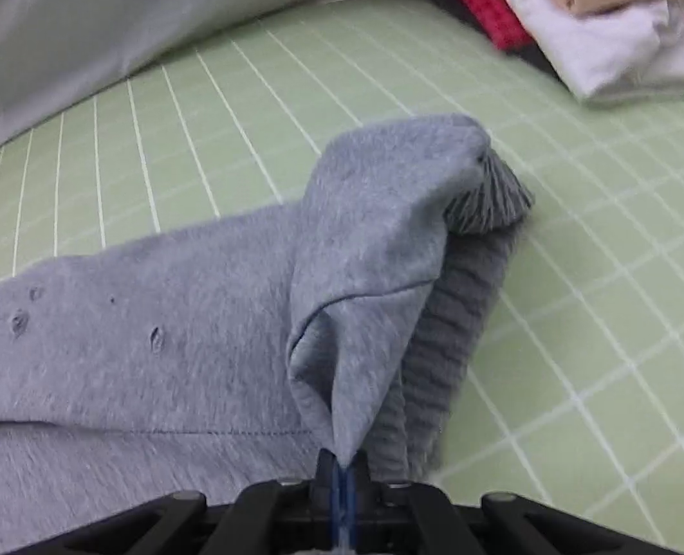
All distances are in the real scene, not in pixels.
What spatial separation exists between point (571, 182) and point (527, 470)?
0.620 ft

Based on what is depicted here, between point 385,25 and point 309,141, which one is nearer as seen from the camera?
point 309,141

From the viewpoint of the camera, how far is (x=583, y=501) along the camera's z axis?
6.47 inches

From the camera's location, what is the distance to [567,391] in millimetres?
196

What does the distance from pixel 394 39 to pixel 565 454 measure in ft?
1.285

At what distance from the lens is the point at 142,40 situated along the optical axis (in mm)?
415

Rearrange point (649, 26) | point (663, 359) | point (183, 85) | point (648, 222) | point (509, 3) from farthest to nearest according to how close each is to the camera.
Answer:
point (183, 85), point (509, 3), point (649, 26), point (648, 222), point (663, 359)

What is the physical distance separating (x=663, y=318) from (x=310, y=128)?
25.9 centimetres

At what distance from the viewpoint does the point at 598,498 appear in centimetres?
16.4

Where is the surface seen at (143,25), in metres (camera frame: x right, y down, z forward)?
(-0.196, -0.260, 0.403)

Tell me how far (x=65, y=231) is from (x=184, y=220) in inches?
3.88

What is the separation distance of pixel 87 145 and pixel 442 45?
1.083 feet

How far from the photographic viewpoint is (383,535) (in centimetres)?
8.3

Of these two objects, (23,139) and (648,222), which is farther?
(23,139)

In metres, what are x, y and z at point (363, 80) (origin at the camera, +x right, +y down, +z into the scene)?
(0.018, -0.164, 0.371)

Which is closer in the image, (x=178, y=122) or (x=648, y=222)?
(x=648, y=222)

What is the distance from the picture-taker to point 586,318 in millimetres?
218

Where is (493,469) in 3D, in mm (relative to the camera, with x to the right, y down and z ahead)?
(63, 78, 179)

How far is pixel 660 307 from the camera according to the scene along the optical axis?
218 mm

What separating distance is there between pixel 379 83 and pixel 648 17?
241 millimetres

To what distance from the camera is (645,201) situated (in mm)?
267

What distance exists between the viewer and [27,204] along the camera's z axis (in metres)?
0.330

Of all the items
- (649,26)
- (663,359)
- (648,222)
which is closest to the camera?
(663,359)
